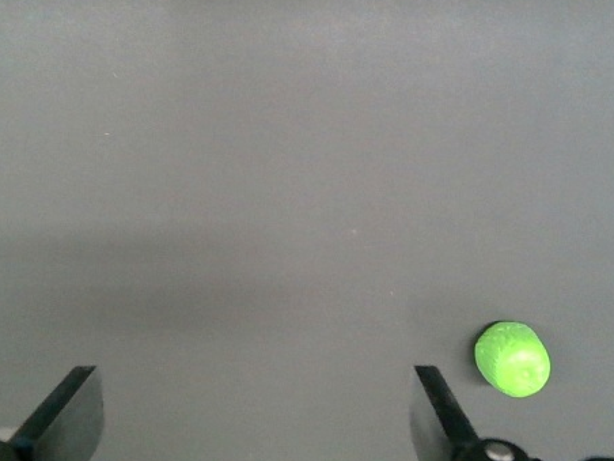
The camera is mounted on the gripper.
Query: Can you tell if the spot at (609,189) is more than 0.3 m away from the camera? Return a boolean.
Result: true
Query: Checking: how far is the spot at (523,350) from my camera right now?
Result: 0.578 m
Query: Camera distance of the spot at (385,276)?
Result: 0.610 m
